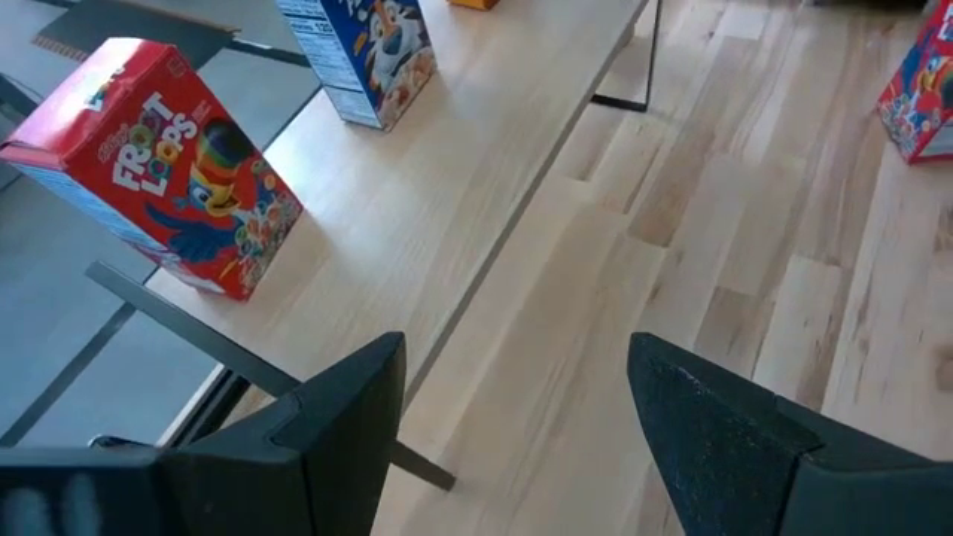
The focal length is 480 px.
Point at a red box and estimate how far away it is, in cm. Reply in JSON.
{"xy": [134, 143], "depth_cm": 20.4}
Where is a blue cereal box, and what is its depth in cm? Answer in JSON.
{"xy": [362, 36], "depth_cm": 28.0}
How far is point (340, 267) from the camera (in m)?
0.280
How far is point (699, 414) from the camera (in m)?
0.078
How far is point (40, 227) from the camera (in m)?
1.949
